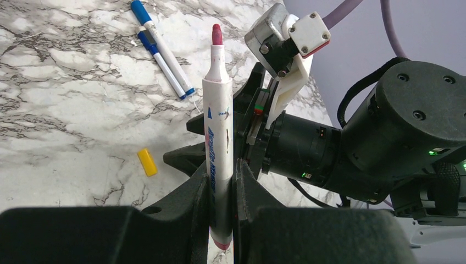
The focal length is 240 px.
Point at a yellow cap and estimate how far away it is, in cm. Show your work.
Pixel: (146, 159)
Edges: (141, 149), (153, 174)
Size in the image = sqrt((153 - 141)**2 + (174 - 149)**2) = 28 px
True size ~ 3.1 cm
Distance = focal length * true size / size in the image = 240 * 3.1 / 28 = 26.6 cm
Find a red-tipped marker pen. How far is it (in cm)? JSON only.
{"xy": [217, 89], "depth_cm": 9.3}
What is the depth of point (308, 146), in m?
0.20
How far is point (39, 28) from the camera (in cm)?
23.3
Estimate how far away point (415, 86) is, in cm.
13.5
